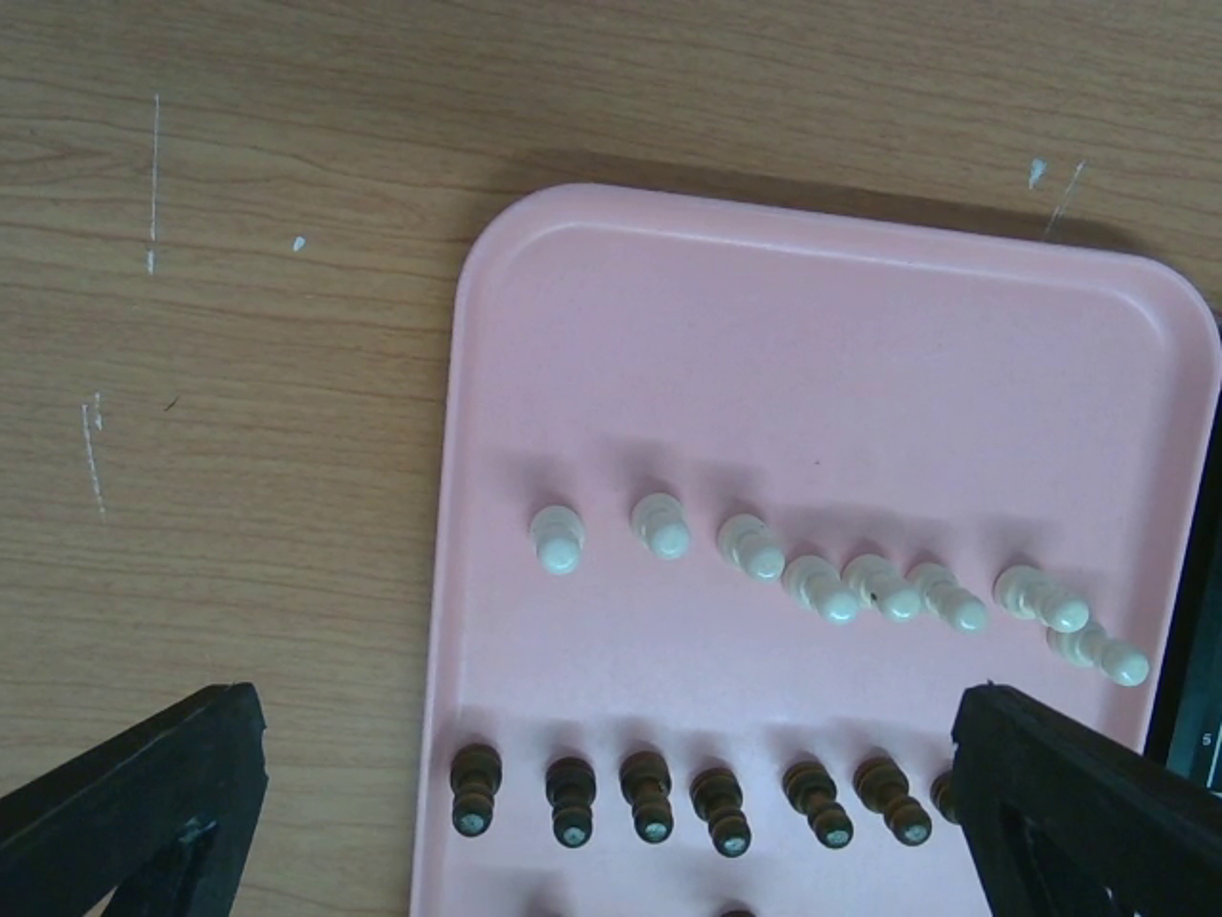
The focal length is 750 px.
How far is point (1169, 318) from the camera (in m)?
0.22
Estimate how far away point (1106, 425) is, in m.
0.23
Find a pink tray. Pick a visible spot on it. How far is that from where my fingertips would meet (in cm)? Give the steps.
Where the fingertips would meet: pixel (609, 731), depth ≈ 9.5 cm
Pink tray: pixel (969, 402), depth ≈ 22.3 cm
Forward = object depth - fingertip depth = 22.3 - 9.5 = 12.8 cm
Right of the fingertips ≈ 10.9 cm
Down from the fingertips ≈ -5.2 cm
Total distance = sqrt(forward^2 + right^2 + down^2) = sqrt(12.8^2 + 10.9^2 + (-5.2)^2) = 17.6 cm
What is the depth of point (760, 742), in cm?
23.3
